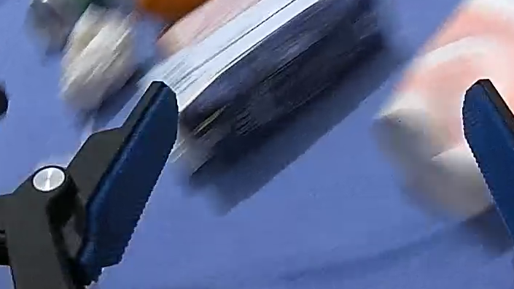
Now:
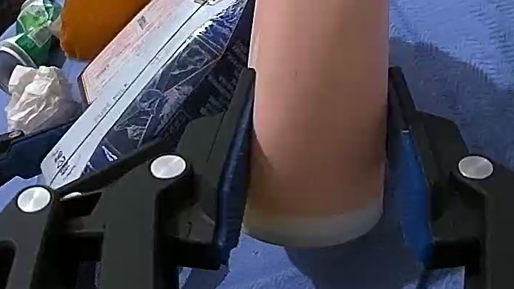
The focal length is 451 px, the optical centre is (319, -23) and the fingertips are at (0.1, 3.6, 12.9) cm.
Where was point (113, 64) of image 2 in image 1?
[211, 28]
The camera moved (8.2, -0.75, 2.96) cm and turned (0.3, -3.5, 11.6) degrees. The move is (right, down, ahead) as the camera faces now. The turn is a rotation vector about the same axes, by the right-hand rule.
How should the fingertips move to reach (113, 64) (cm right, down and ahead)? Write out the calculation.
Same point in image 1: (211, 28)
Lens distortion: too large to triangulate
Depth by eye ≈ 24.9 cm
Right of the camera ≈ -12.5 cm
Down from the camera ≈ 5.2 cm
From the fingertips = (right, down, depth) - fingertips = (-12.5, 5.2, 24.9) - (0.1, 3.6, 12.9) = (-12.6, 1.6, 12.0) cm
Would closing now pinch that exact spot? no
